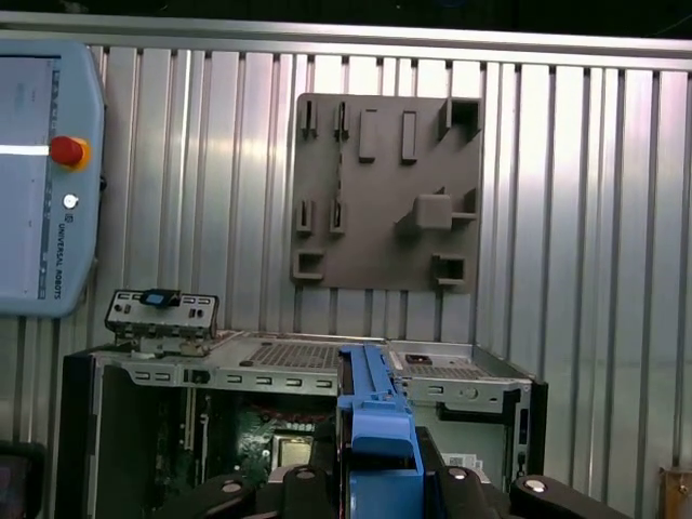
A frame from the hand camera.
Less than 30 centimeters from the camera: is that where the surface at x=374, y=442 is? True or false? -> True.
Tell me the distance from the camera to the surface at x=240, y=457. -> Approx. 46.5 centimeters.
For this image, determine the depth of the teach pendant @ x=43, y=173. -> Approx. 44.9 centimeters.
Give me the range from the camera to the surface at x=470, y=91. -> Approx. 48.8 centimeters.
How far from the camera would you say the surface at x=586, y=478 is? -> Approx. 48.4 centimeters.
